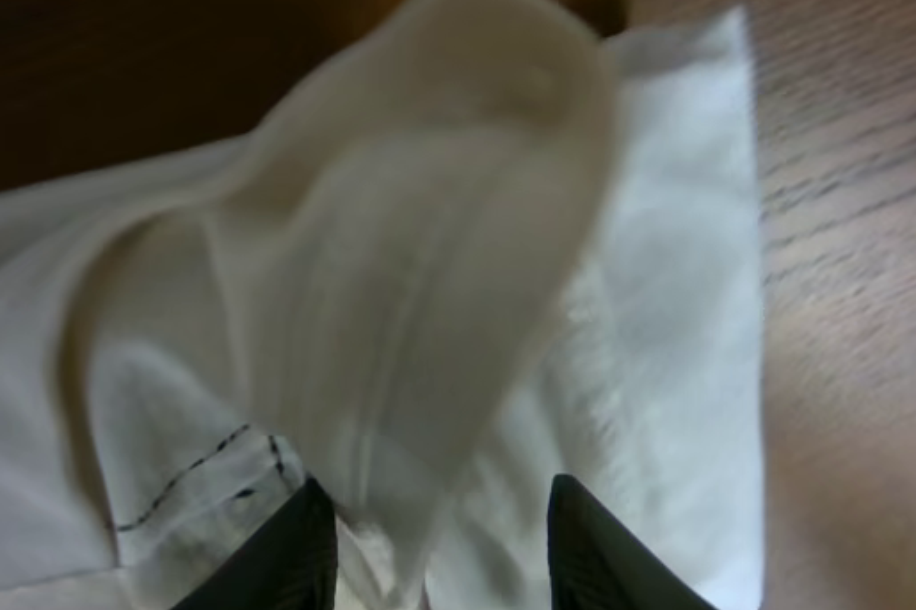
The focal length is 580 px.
Does the ray from the fingers go within 1.4 inches of the white cloth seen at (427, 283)? Answer: Yes.
What is the depth value of the white cloth? [inches] Roughly is fine. Just the number. Answer: 5
